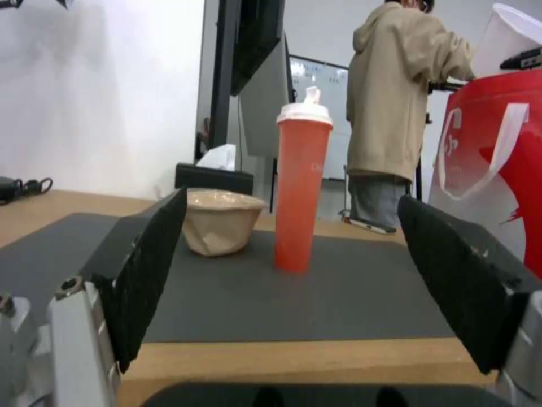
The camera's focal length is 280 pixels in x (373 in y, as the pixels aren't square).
Q1. Say which is nearer to the lens: the point at (403, 133) or the point at (83, 29). Reply in plain English.
A1. The point at (83, 29), by the look of it.

Q2. Say which is nearer to the lens: the point at (319, 175) or the point at (194, 16). Reply in plain English.
A2. The point at (319, 175), by the look of it.

Q3. Say which is nearer to the lens: the point at (74, 150) or the point at (527, 81). Reply in plain English.
A3. The point at (527, 81), by the look of it.

